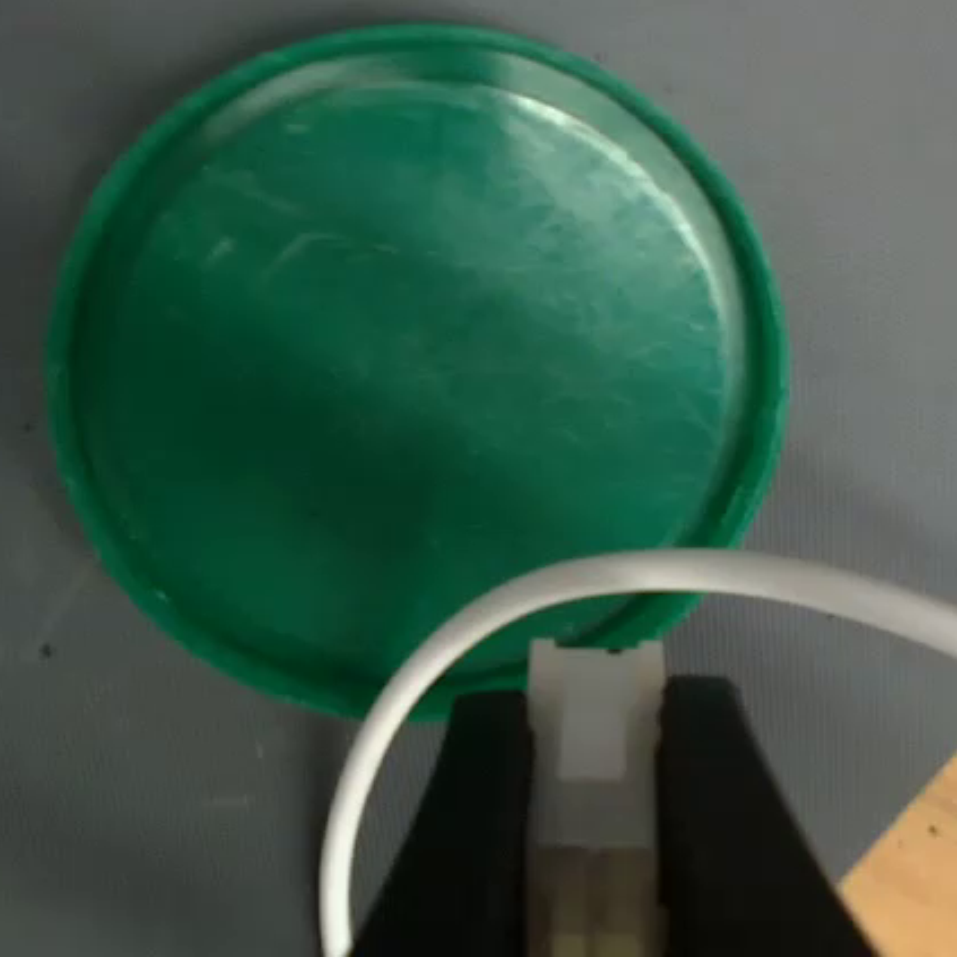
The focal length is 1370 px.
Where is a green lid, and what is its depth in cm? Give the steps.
Pixel: (419, 324)
Edge pixels: (70, 495), (732, 190)
Span in pixels = sqrt((732 - 70)^2 + (495 - 190)^2) = 729 px
Physical span: about 9.0 cm
Distance from the camera = focal length * physical span / span in pixels = 1370 * 9.0 / 729 = 16.9 cm
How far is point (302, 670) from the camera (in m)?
0.186
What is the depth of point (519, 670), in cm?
18.6
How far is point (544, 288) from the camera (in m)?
0.171
